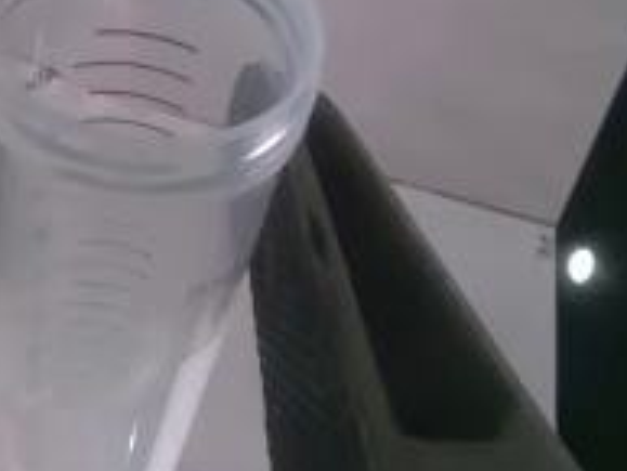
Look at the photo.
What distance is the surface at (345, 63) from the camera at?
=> 127 cm
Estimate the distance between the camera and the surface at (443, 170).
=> 138 cm
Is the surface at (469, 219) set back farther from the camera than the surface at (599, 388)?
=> no
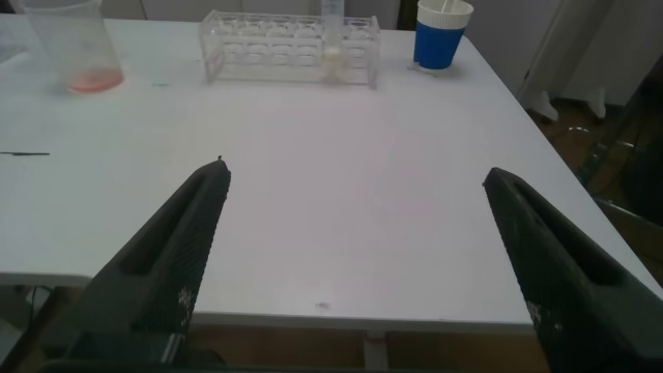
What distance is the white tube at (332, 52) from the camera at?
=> 45 cm
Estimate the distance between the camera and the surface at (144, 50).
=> 54 cm
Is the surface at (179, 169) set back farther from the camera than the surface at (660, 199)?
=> no
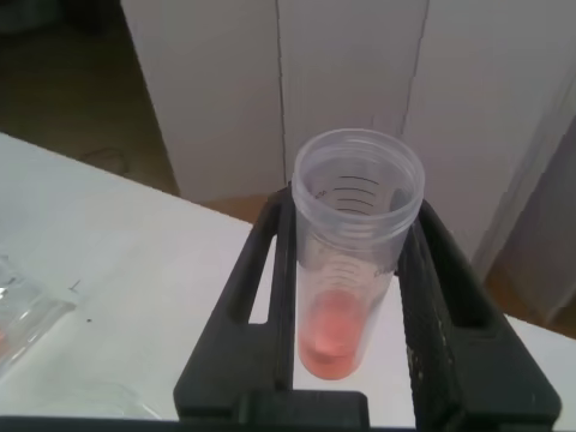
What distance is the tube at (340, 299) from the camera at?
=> 12 cm
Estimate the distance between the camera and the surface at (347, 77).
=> 106 cm
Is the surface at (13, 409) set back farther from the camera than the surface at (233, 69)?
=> no
